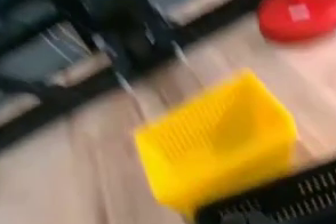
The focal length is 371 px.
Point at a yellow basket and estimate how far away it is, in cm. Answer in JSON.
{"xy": [222, 140], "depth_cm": 44.9}
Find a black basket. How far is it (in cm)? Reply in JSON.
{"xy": [319, 215], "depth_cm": 35.1}
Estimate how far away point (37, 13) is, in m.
0.92
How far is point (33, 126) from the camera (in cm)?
65.9
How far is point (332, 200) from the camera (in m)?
0.35
